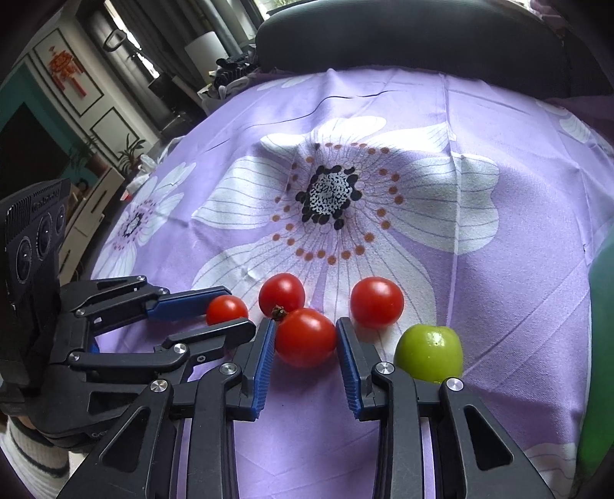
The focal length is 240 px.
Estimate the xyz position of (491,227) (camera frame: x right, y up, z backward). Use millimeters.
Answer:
(105, 21, -103)

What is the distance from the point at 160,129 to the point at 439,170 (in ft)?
8.620

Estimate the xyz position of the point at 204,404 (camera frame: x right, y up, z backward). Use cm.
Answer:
(-3.1, -4.3, -5.8)

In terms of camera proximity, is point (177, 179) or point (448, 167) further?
point (177, 179)

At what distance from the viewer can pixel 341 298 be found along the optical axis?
0.452 feet

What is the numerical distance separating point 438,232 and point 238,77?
2.170 feet

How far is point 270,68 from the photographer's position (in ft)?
1.523

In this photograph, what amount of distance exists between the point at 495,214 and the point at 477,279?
0.043m

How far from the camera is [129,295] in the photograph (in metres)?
0.121

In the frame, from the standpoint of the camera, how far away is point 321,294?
0.468ft

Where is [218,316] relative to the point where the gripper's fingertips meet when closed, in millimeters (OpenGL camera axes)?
(-53, 5, -3)

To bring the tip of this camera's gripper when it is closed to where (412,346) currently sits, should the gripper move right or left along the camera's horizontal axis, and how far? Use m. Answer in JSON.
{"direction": "right", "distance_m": 0.044}

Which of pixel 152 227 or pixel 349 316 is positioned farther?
pixel 152 227

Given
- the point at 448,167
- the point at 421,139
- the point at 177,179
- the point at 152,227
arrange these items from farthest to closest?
the point at 177,179
the point at 152,227
the point at 421,139
the point at 448,167

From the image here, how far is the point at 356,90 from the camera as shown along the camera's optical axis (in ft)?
0.891

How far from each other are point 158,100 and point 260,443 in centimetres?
258.6

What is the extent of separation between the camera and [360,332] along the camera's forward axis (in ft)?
0.403

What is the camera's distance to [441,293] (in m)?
0.112

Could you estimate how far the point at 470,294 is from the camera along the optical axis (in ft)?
0.328

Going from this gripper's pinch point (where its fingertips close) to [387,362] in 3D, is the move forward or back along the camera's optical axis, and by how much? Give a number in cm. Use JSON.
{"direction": "back", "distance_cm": 5.0}

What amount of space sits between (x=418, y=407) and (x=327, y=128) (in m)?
0.216

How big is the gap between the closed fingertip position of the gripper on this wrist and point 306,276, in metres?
0.036

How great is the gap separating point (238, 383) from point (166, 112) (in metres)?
2.562

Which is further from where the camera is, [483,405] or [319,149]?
[319,149]

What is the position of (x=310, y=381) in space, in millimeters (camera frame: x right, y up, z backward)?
(3, -64, -118)

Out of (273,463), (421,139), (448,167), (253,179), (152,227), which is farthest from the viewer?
(152,227)

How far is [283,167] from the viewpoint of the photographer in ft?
0.629
